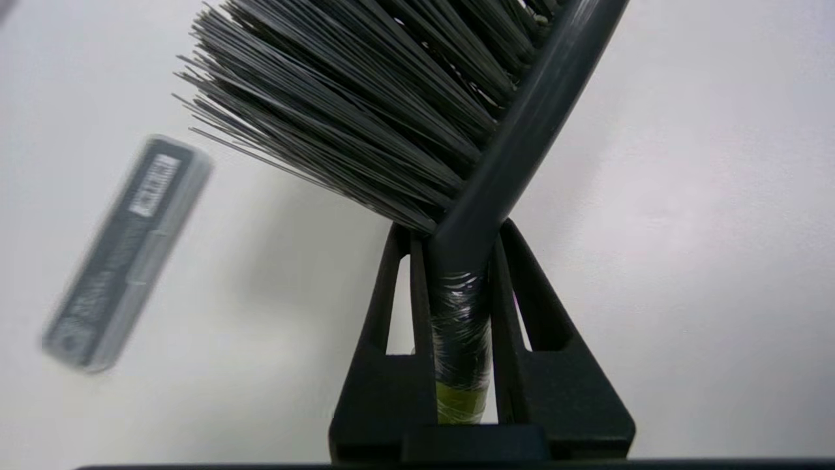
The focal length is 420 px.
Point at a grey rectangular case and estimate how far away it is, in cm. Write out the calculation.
Location: (124, 248)
Endpoints: (70, 365), (188, 146)
Span in pixels = sqrt((188 - 70)^2 + (365 - 146)^2) = 249 px
Real span: about 12.9 cm
Distance = focal length * real span / span in pixels = 420 * 12.9 / 249 = 21.8 cm
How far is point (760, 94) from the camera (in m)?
0.213
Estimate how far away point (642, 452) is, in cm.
18.6
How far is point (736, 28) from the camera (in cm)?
22.3
